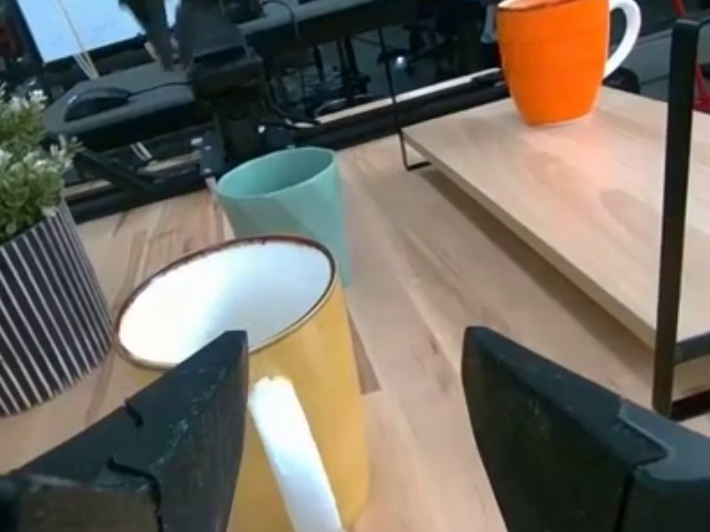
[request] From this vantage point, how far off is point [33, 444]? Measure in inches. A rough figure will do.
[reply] 14 inches.
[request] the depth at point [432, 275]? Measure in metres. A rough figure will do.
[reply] 0.44 metres.
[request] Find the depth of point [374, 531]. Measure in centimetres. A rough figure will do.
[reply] 26 centimetres.
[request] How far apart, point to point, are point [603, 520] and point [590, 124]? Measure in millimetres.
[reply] 494 millimetres.
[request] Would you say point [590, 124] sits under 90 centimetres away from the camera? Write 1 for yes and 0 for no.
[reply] 1
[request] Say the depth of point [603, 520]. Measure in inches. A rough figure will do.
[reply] 3 inches.
